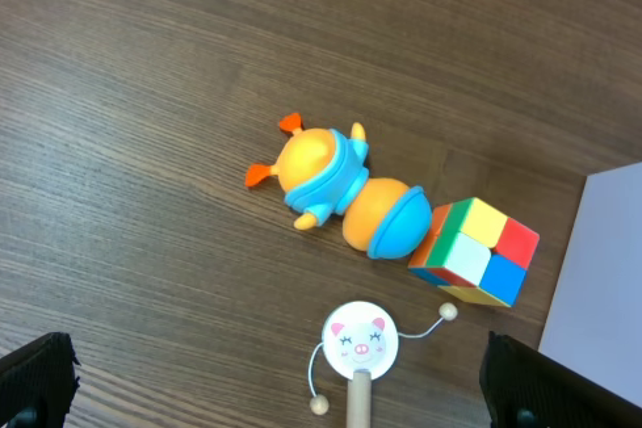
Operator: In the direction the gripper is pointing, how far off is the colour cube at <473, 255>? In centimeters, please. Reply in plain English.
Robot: The colour cube at <473, 255> lies ahead of the gripper tips, along the gripper axis, by 14.3 centimeters.
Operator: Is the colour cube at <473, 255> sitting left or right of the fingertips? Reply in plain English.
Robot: From the hand's current position, the colour cube at <473, 255> is to the right.
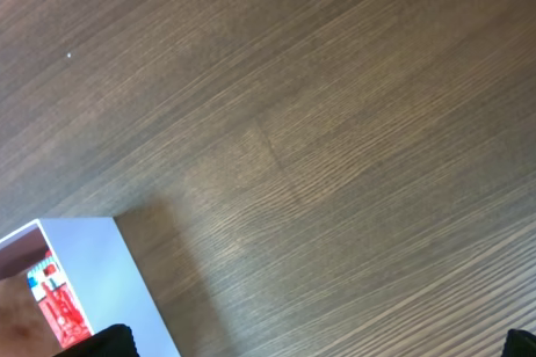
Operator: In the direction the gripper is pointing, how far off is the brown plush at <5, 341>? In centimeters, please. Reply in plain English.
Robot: The brown plush at <5, 341> lies ahead of the gripper tips, along the gripper axis, by 17.0 centimeters.
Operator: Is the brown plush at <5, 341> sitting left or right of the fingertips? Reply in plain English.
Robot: From the hand's current position, the brown plush at <5, 341> is to the left.
